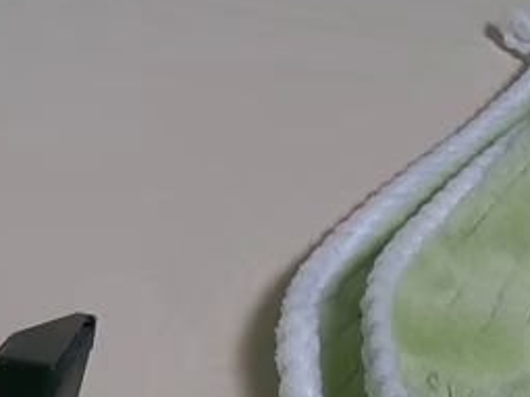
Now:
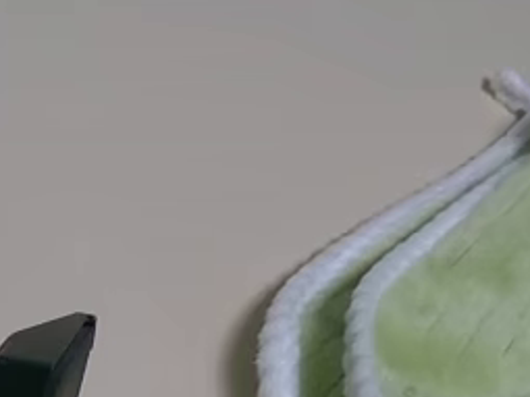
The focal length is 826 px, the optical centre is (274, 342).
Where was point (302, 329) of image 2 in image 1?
[319, 318]
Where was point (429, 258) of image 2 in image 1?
[444, 231]
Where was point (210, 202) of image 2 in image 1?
[213, 188]
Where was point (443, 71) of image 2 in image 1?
[445, 20]
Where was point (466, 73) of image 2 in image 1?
[469, 20]
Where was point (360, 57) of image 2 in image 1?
[357, 13]
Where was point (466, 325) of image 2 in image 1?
[486, 297]
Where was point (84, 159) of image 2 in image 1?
[78, 154]
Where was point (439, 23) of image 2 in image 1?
out of view
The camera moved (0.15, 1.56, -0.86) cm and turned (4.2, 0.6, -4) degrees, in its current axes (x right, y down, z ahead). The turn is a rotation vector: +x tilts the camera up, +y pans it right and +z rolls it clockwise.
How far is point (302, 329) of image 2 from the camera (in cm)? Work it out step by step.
Match in image 1: (319, 318)
Lens distortion: small
Without the rotation = (319, 318) rotated by (-4.2, -0.6, 4) degrees = (310, 381)
Parallax in y = 381 − 329 = 52 px
Pixels from centre = 381 − 342 = 39 px
Depth = (focal length × move down − pixels from centre × move ahead) / parallax = (826 × 1.56 − 39 × (-0.86)) / 52 = (1288.56 − (-33.54)) / 52 = 1322.1 / 52 = 25.4 cm
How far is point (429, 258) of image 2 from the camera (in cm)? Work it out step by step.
Match in image 1: (444, 231)
Lens distortion: small
Without the rotation = (444, 231) rotated by (-4.2, -0.6, 4) degrees = (439, 304)
Parallax in y = 304 − 258 = 46 px
Pixels from centre = 304 − 342 = -38 px
Depth = (focal length × move down − pixels from centre × move ahead) / parallax = (826 × 1.56 − (-38) × (-0.86)) / 46 = (1288.56 − 32.68) / 46 = 1255.88 / 46 = 27.3 cm
